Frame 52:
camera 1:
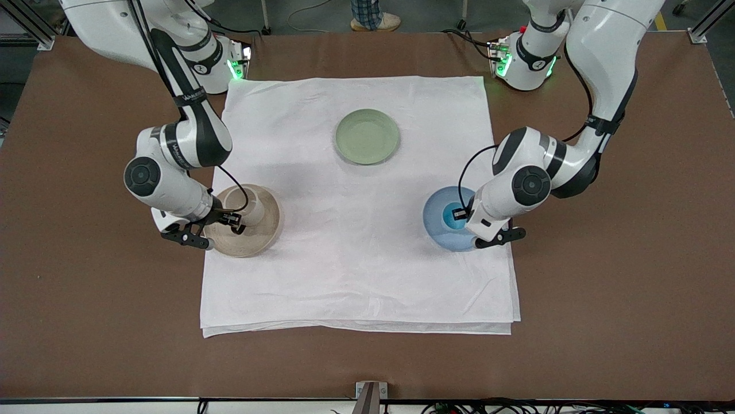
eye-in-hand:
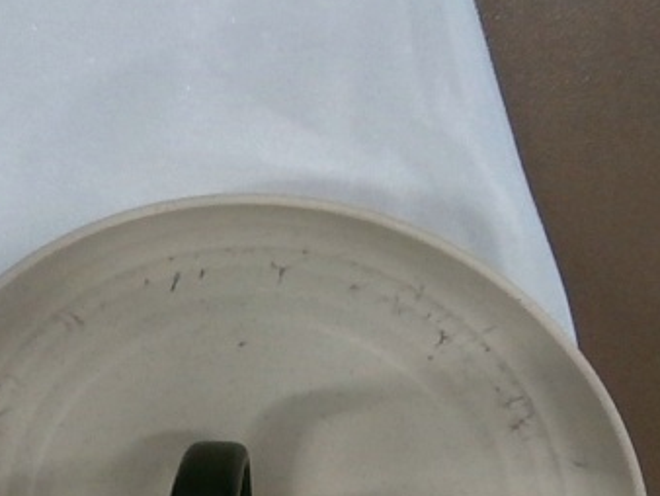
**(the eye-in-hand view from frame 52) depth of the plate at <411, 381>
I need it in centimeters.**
22.8 cm

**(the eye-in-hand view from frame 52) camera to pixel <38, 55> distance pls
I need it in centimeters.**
21.9 cm

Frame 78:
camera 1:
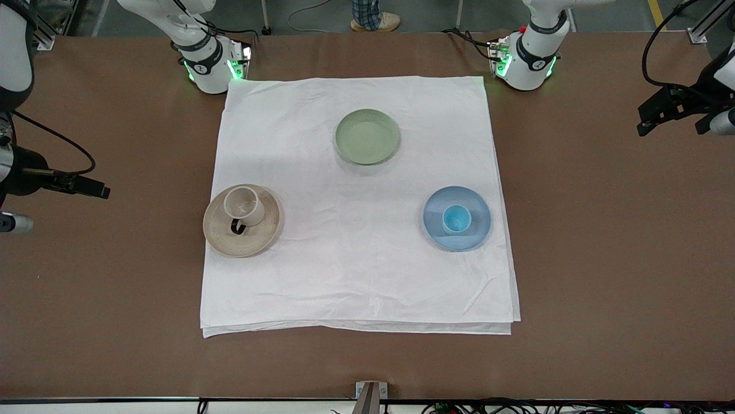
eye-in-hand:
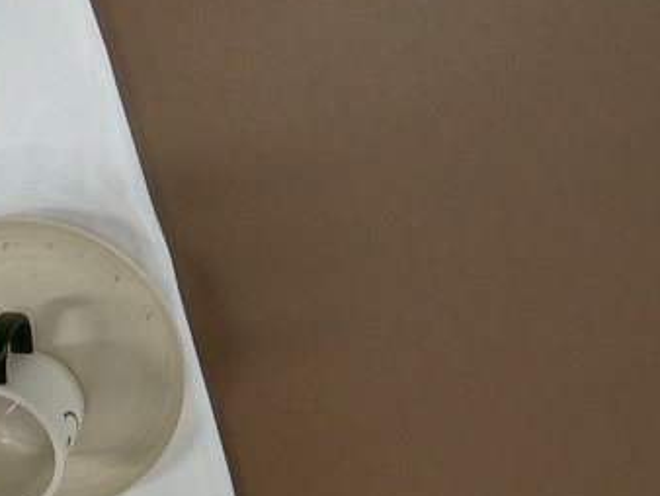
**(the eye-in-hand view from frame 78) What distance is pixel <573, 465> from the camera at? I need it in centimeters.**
58.7 cm

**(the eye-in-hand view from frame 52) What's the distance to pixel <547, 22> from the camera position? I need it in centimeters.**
23.0 cm

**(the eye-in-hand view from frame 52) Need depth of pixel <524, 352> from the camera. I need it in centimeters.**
22.3 cm

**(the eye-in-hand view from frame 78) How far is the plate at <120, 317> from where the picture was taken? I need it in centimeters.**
52.6 cm

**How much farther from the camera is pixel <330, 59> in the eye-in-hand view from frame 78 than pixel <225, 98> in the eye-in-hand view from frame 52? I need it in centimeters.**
29.3 cm

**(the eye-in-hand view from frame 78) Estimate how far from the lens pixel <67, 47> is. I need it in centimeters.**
49.5 cm

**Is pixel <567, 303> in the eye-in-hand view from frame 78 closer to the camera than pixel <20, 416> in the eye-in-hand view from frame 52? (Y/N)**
N

